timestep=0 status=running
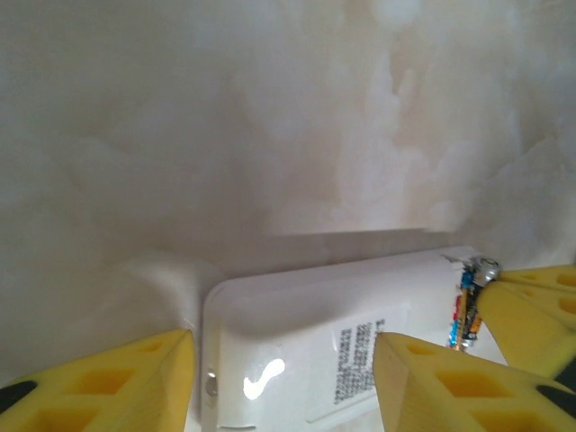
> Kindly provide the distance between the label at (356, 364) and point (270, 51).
~10 cm
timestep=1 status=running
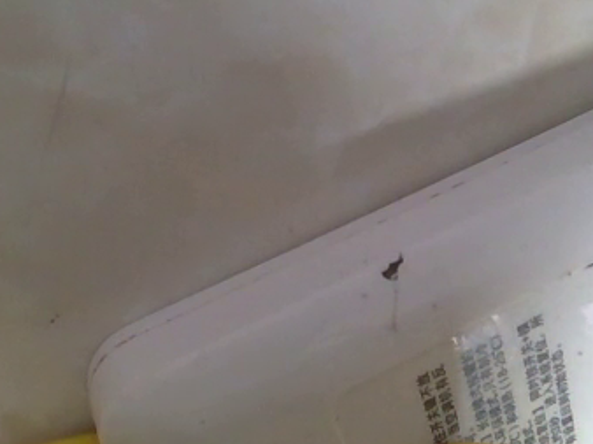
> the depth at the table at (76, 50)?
I'd say 7 cm.
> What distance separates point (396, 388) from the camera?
Maybe 8 cm.
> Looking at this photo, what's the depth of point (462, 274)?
It's 8 cm away.
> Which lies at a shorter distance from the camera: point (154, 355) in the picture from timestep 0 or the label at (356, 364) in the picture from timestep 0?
That would be point (154, 355) in the picture from timestep 0.
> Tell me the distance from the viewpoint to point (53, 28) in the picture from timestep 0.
Roughly 7 cm.
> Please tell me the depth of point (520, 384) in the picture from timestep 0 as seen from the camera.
It's roughly 6 cm from the lens.
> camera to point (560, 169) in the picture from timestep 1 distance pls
Its depth is about 9 cm.
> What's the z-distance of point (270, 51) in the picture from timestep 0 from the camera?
It's about 10 cm away.
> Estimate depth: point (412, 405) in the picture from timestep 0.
Maybe 7 cm.
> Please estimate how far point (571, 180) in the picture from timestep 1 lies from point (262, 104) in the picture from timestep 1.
Looks like 4 cm.
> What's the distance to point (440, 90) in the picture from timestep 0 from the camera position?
About 13 cm.
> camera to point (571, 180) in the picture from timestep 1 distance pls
9 cm or so.
